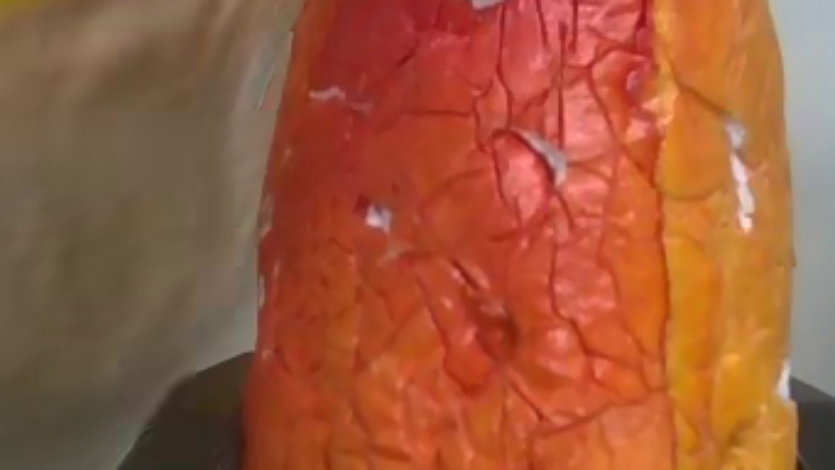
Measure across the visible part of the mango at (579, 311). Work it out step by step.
True size ≈ 3.6 cm
Opposite edges: (259, 307), (788, 315)
Size in the image = √((788 − 259)² + (315 − 307)²) = 529 px
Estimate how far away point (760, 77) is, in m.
0.07
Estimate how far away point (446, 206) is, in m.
0.06
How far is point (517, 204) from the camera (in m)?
0.06
